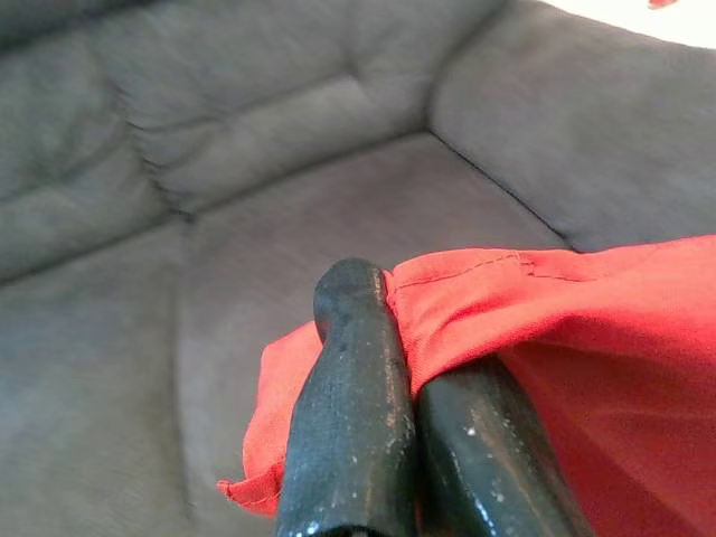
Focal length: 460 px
- What distance separates the surface at 653,370 from the camera?
- The camera is 0.073 metres from the surface at 653,370.
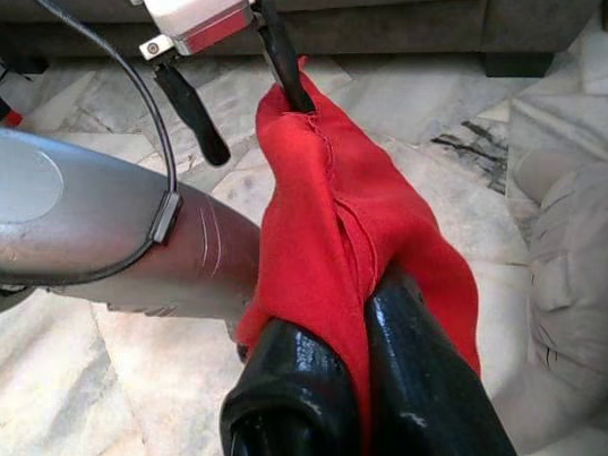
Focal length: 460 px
- What distance separates the surface at 459,259 from the camera?
- The camera is 0.118 metres from the surface at 459,259.
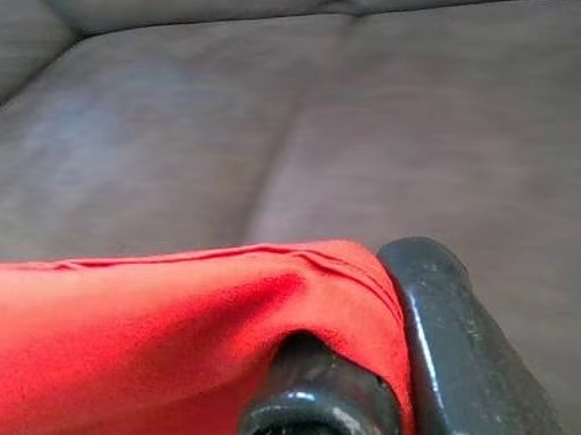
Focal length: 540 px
- What distance separates the surface at 573,241 from the camera?
- The camera is 0.353 metres from the surface at 573,241.
